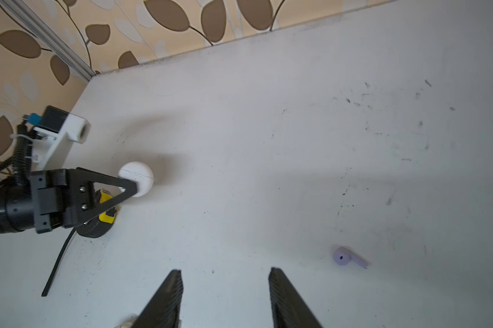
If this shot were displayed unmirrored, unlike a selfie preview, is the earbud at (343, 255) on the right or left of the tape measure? right
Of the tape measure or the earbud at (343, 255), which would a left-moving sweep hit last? the tape measure
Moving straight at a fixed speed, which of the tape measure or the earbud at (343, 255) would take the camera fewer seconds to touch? the earbud
